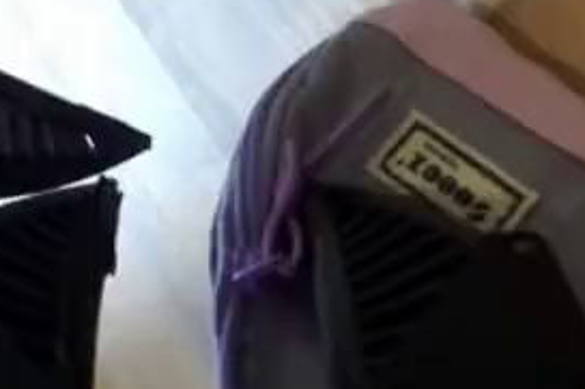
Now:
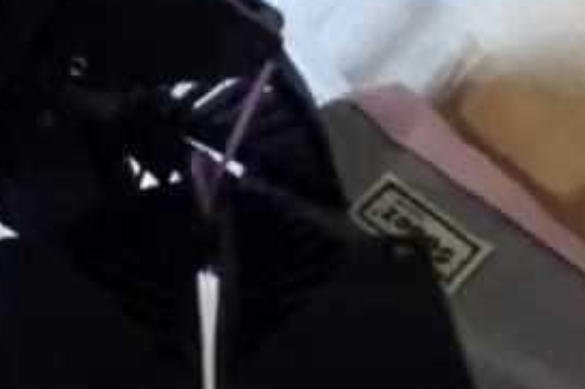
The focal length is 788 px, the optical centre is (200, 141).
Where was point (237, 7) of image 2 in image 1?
moved
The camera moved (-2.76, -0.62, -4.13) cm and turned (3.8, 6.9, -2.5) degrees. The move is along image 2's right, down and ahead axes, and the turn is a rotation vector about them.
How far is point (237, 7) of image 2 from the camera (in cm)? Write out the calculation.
In image 1: it moved, so can't triangulate
Depth by eye ≈ 19.1 cm
